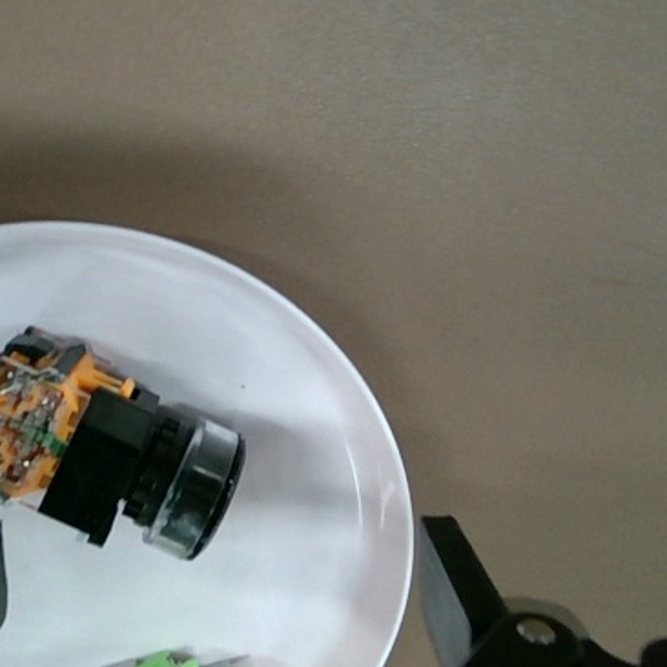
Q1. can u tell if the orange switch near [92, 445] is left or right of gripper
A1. left

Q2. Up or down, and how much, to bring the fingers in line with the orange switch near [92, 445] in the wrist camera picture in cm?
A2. up by 1.8 cm

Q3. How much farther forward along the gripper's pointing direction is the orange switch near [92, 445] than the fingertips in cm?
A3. 0.7 cm

